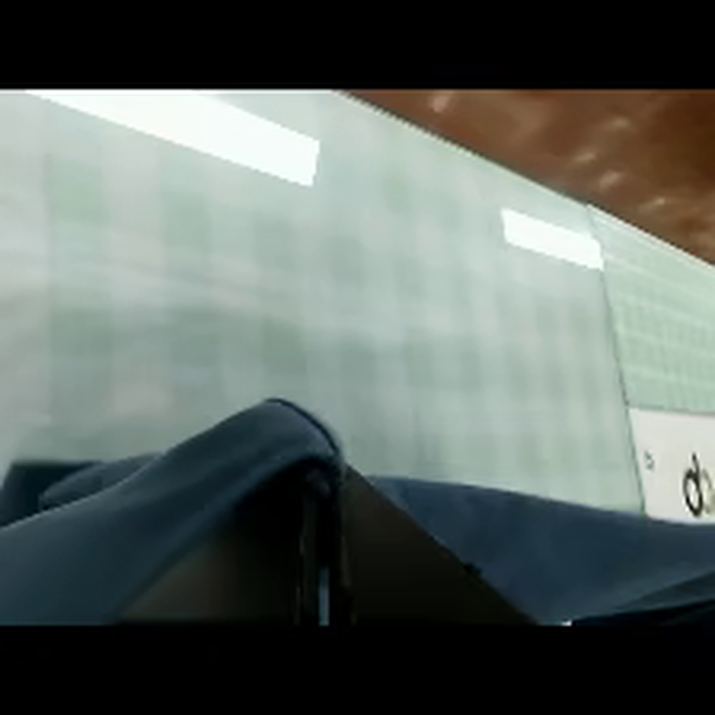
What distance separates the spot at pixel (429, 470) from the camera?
The camera is separated from the spot at pixel (429, 470) by 635 millimetres.

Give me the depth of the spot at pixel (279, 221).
The camera sees the spot at pixel (279, 221) at a depth of 579 millimetres.

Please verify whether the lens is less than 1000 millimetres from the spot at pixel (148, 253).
Yes.

